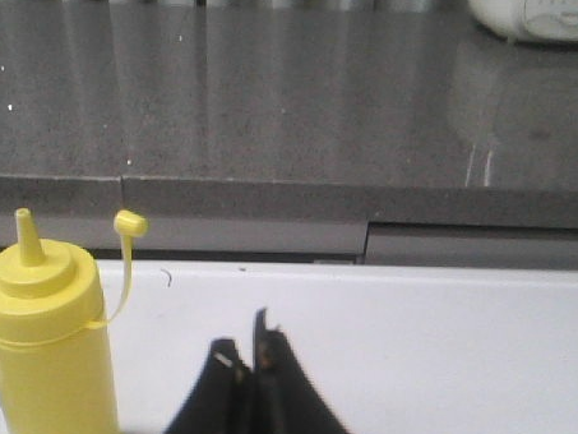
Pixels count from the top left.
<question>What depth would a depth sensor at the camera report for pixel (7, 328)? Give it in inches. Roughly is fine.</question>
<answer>Close to 11 in.</answer>
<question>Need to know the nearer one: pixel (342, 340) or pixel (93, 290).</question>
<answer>Pixel (93, 290) is closest.</answer>
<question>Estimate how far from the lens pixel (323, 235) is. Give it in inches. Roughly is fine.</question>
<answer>23 in from the camera.</answer>
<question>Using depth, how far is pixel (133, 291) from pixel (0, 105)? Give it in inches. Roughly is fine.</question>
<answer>Roughly 11 in.</answer>
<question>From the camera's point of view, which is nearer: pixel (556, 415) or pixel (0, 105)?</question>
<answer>I'd say pixel (556, 415).</answer>
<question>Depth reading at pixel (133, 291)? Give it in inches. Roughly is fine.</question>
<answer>It's roughly 22 in from the lens.</answer>
